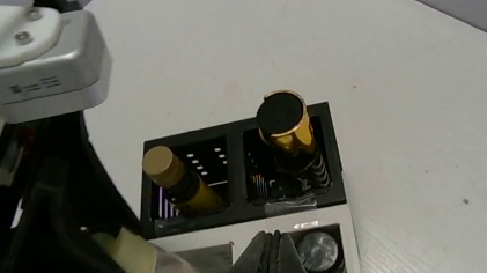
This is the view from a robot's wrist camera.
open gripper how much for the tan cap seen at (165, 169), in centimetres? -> roughly 3.6cm
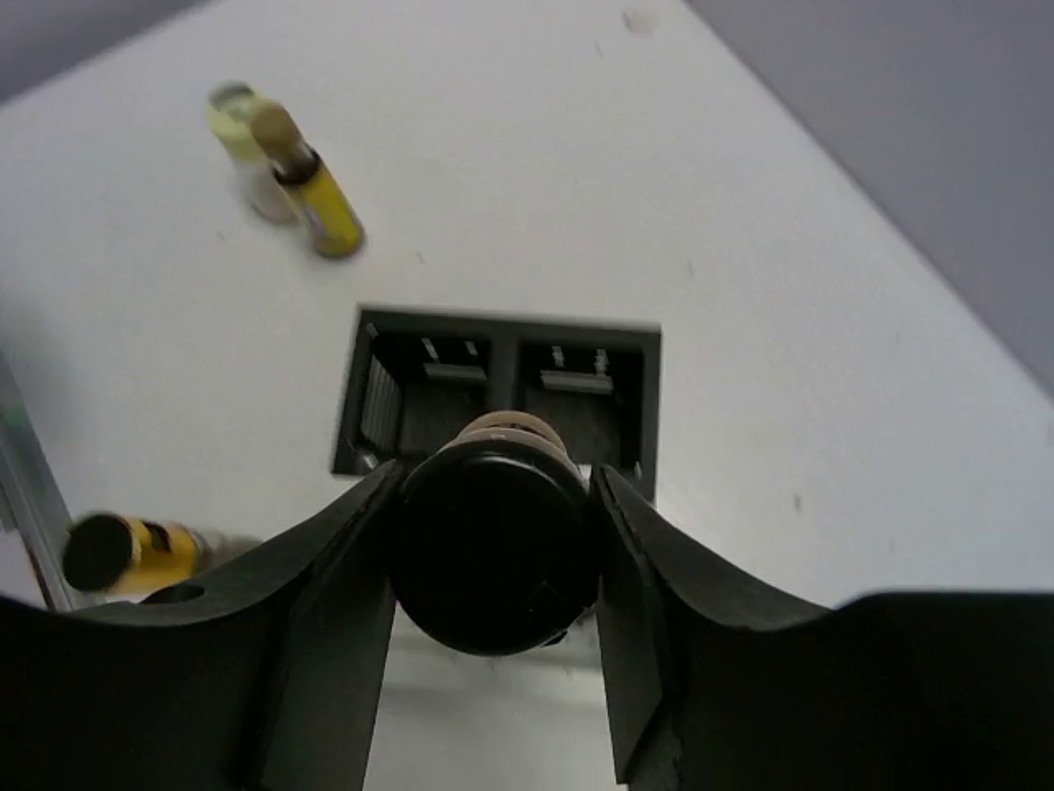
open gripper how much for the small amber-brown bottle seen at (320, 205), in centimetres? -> roughly 3.3cm
